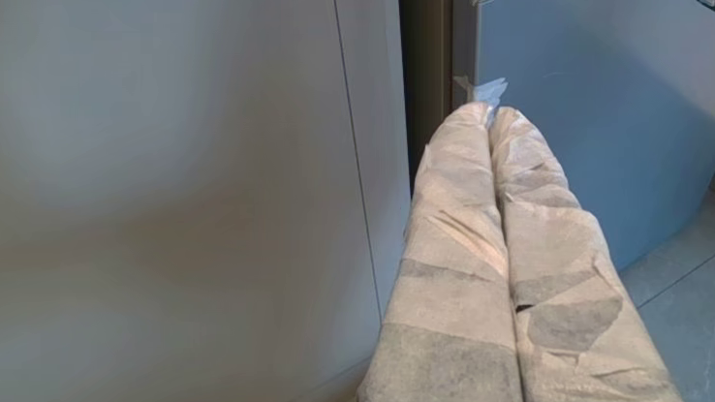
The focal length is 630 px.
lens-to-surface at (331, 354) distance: 104cm.
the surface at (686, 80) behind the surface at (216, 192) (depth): 18cm.
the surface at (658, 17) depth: 72cm.
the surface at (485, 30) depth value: 59cm.
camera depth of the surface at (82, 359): 76cm.
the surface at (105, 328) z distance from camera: 74cm.
